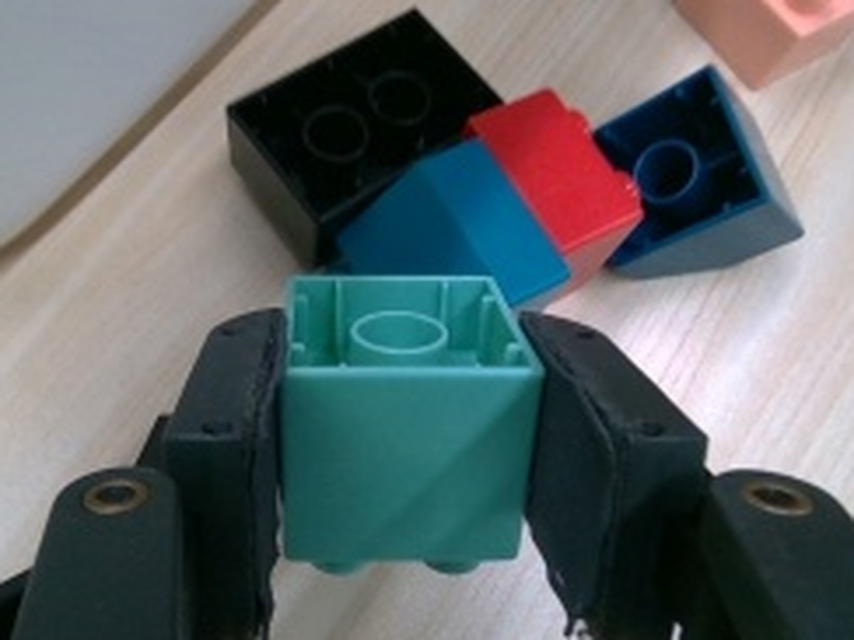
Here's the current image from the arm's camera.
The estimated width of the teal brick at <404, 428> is 0.027 m.
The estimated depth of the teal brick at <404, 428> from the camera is 0.083 m.
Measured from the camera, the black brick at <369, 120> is 0.153 m away.
